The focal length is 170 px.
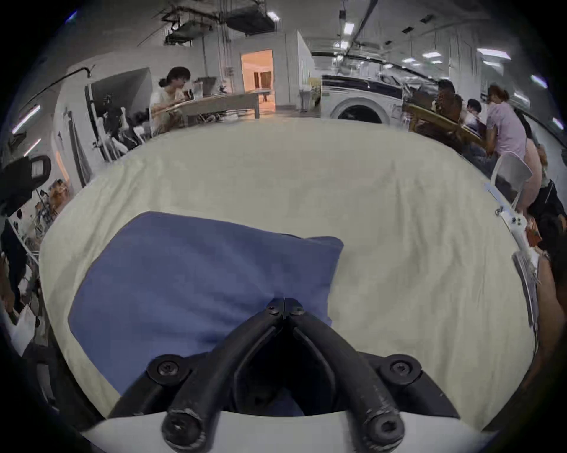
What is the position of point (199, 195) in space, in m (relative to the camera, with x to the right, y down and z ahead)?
(-0.127, -0.047, 0.232)

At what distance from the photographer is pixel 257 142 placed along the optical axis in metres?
0.405

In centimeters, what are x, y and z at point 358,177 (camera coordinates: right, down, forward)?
(12.3, -8.0, 24.9)

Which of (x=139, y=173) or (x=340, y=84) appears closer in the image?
(x=139, y=173)

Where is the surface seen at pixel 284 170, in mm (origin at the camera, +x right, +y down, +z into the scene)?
(2, -95, 273)

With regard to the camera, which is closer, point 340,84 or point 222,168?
point 222,168

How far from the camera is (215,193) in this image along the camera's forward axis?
0.763 ft

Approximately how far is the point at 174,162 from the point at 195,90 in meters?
0.941

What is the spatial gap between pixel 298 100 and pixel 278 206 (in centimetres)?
613.1

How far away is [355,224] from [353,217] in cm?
1.2

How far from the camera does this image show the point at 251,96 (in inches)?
33.93

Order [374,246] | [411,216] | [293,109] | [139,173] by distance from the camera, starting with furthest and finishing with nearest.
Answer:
1. [293,109]
2. [139,173]
3. [411,216]
4. [374,246]

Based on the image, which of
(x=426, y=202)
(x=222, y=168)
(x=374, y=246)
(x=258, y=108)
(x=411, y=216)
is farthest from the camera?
(x=258, y=108)

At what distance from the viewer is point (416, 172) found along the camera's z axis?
0.273m

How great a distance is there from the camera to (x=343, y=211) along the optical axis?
0.192 meters

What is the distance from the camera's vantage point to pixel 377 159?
1.018ft

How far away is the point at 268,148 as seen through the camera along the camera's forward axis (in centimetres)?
36.2

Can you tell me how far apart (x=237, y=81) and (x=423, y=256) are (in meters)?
7.139

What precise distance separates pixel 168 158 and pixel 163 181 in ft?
0.584

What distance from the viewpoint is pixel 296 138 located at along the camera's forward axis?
0.415 meters

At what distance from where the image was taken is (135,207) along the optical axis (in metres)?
0.230

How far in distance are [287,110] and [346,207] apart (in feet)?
19.349

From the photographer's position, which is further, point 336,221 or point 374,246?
point 336,221
